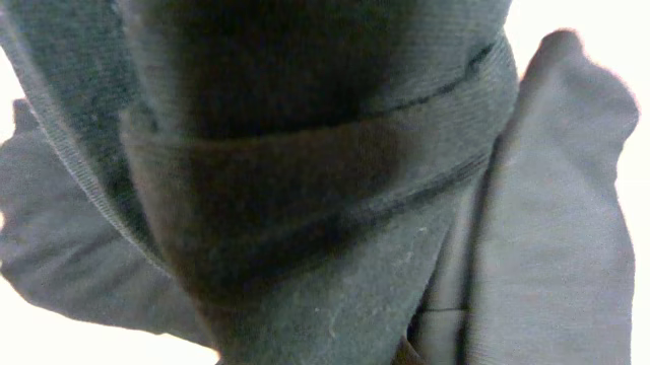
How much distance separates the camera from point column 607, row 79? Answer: 168 millimetres
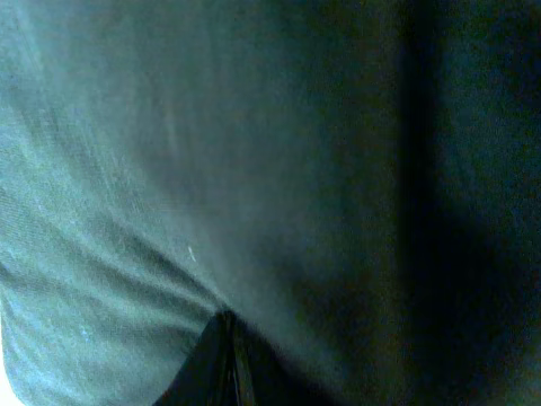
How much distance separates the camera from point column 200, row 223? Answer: 110 millimetres
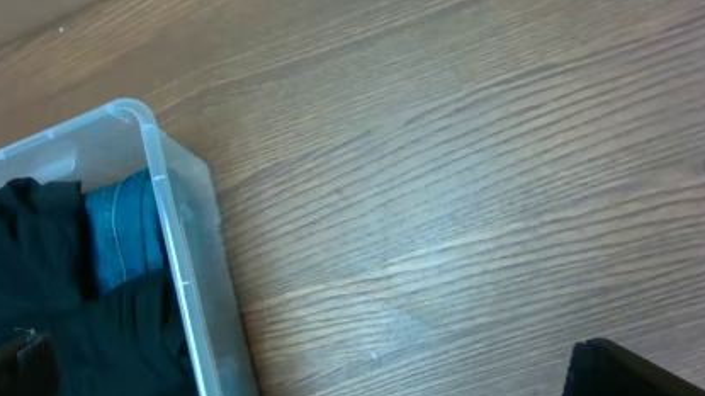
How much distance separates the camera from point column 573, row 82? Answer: 482 millimetres
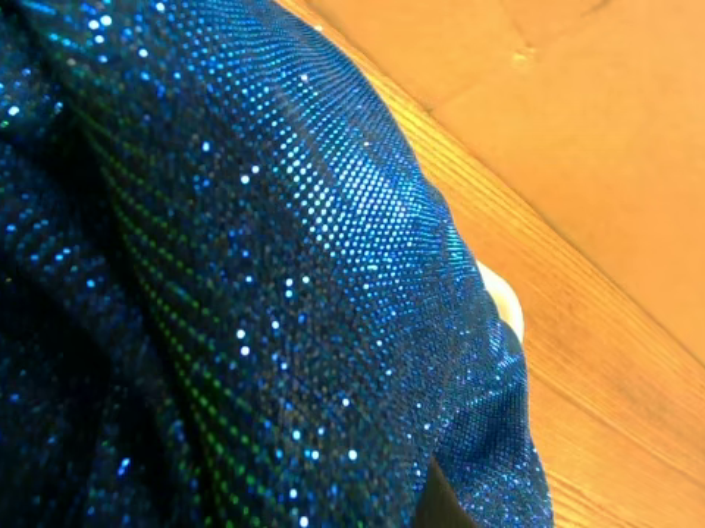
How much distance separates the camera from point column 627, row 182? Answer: 462 millimetres
